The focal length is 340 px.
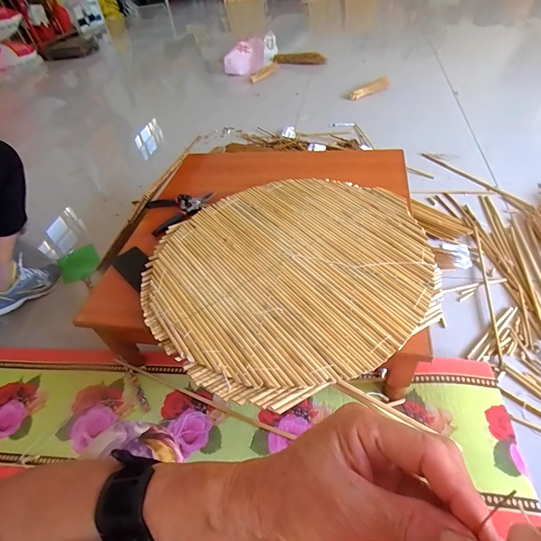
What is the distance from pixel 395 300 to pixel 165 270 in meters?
0.47

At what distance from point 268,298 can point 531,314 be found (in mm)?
672

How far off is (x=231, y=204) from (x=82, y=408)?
606 mm

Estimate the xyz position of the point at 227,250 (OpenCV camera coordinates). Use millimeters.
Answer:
(-96, -44, 767)

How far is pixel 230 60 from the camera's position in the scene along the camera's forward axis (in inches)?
87.51

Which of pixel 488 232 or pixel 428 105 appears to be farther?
pixel 428 105

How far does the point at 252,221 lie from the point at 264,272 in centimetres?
17.3

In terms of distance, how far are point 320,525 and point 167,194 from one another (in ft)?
3.24

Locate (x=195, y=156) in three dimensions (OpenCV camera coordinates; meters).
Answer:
(-0.229, -0.349, 1.050)

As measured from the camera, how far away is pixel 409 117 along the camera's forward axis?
1615 millimetres

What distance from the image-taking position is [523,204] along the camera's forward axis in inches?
44.00

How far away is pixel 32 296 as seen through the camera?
1.03m

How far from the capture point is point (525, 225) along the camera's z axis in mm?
1041

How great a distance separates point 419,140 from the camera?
5.014 feet

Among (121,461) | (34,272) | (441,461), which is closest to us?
(441,461)

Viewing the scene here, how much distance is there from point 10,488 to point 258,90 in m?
2.13

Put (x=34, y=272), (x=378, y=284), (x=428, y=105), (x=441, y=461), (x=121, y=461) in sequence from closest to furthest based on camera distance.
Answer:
(x=441, y=461) → (x=121, y=461) → (x=378, y=284) → (x=34, y=272) → (x=428, y=105)

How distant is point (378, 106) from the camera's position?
170.0 centimetres

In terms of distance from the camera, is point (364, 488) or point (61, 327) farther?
point (61, 327)

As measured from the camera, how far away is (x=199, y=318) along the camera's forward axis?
639mm

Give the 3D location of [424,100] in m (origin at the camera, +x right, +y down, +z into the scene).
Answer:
(0.747, -0.826, 1.667)

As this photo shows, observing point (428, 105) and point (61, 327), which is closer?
point (61, 327)

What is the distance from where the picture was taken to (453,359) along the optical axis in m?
0.78
